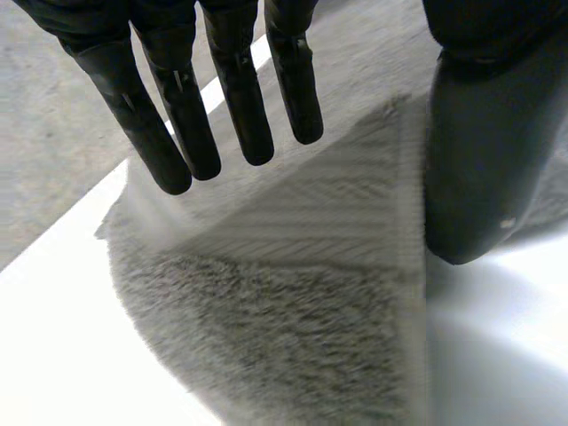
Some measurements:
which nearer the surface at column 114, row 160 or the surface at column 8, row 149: the surface at column 8, row 149
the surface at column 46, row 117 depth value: 527 mm
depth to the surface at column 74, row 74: 537 mm
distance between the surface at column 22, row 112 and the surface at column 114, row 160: 140 mm
